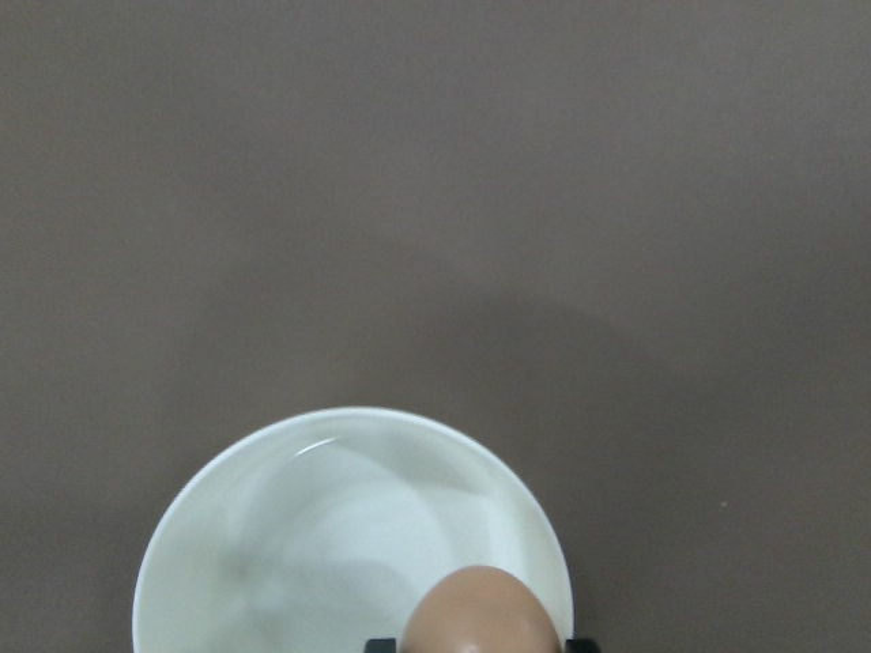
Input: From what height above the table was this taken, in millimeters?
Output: Approximately 213 millimeters
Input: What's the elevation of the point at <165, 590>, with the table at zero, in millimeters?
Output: Approximately 37 millimeters
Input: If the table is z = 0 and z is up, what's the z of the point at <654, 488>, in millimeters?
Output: Approximately 0 millimeters
